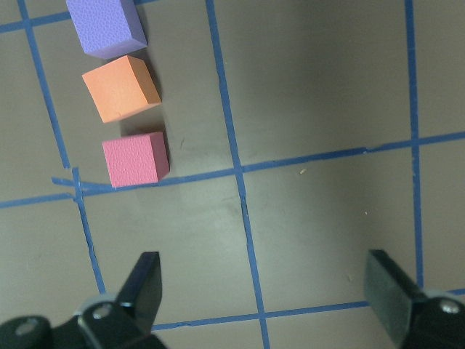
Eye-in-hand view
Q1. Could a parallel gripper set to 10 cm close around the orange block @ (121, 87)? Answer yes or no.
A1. Yes.

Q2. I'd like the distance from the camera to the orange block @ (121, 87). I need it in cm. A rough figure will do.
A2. 39 cm.

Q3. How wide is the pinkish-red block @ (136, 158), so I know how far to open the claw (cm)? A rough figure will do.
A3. 8 cm.

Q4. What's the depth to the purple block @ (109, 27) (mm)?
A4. 373 mm.

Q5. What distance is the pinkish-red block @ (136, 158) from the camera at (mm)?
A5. 414 mm.

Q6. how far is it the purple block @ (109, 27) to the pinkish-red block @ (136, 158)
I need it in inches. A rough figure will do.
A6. 6 in.

